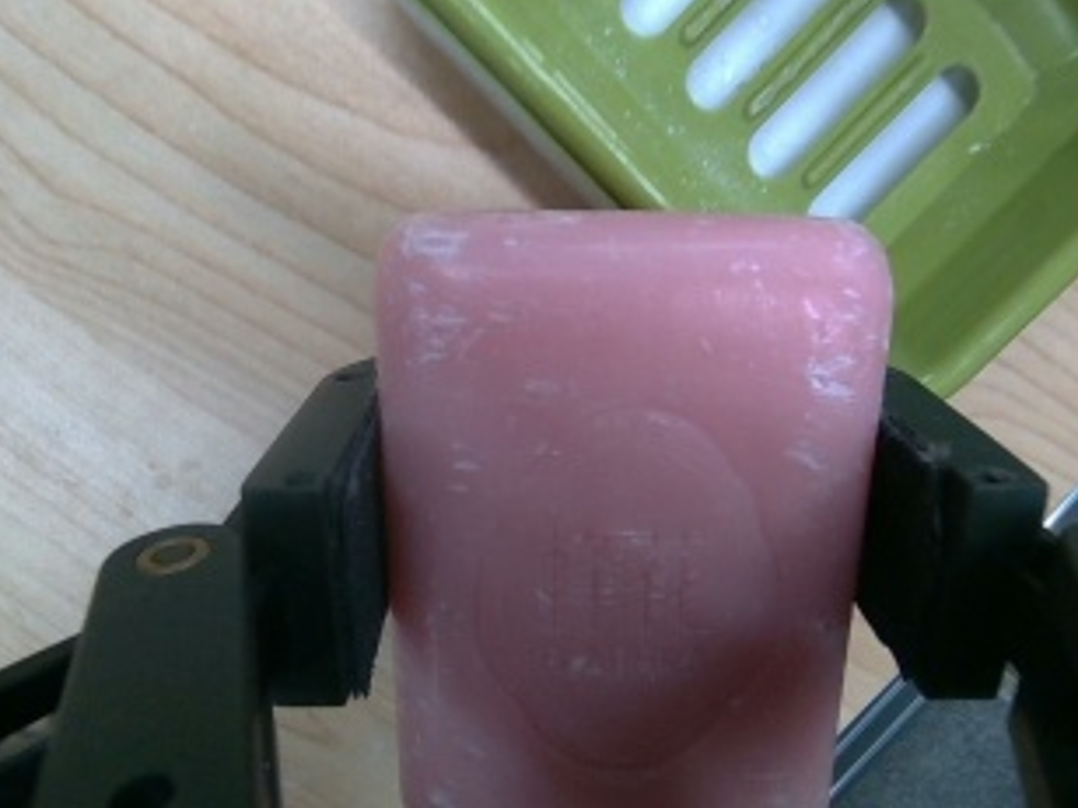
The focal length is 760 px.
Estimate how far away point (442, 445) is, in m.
0.078
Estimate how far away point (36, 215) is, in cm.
13.8
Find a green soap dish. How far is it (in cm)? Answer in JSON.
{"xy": [967, 106], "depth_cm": 14.0}
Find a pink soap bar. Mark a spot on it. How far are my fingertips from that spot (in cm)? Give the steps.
Where the fingertips would meet: at (625, 432), depth ~ 11.2 cm
Pink soap bar: at (631, 358), depth ~ 7.4 cm
Ahead = object depth - fingertip depth = 7.4 - 11.2 = -3.8 cm
Right of the fingertips ~ -0.2 cm
Down from the fingertips ~ -0.9 cm
Straight-line distance = sqrt(ahead**2 + right**2 + down**2) = sqrt((-3.8)**2 + (-0.2)**2 + (-0.9)**2) = 3.9 cm
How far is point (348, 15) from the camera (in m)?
0.134
